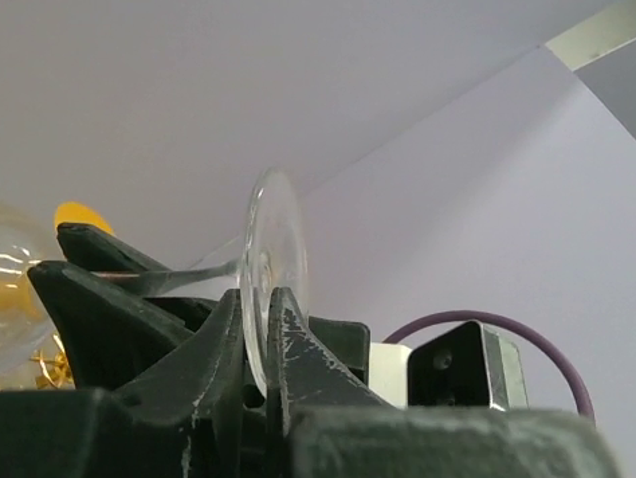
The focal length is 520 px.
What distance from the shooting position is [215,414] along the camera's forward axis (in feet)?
0.22

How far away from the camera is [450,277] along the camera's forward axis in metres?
0.89

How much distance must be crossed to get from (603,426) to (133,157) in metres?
0.79

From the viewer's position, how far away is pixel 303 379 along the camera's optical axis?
0.08 m

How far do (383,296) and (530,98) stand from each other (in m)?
0.43

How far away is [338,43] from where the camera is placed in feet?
2.53

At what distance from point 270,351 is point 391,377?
127 mm

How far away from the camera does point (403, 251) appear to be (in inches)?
36.93

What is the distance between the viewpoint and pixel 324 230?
1.02m

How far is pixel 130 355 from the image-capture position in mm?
170

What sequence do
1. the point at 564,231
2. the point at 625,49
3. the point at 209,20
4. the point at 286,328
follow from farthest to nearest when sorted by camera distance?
the point at 625,49 > the point at 564,231 > the point at 209,20 > the point at 286,328

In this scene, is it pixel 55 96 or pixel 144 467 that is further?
pixel 55 96

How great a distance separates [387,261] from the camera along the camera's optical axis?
0.94m

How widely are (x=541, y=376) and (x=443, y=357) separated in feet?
2.20

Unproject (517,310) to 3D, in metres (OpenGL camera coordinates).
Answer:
(0.310, -0.111, -0.837)

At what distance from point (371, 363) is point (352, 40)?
2.175 feet

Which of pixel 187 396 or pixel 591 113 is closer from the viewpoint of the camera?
pixel 187 396

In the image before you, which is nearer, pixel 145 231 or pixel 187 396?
pixel 187 396

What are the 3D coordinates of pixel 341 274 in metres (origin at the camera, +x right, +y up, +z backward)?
(0.042, -0.065, -0.972)

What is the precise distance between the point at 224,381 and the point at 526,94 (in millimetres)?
972

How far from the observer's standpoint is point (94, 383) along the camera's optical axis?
0.18 meters

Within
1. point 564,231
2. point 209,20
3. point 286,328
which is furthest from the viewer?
point 564,231

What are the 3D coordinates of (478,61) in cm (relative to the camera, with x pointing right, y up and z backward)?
(28.3, 31.5, -92.1)
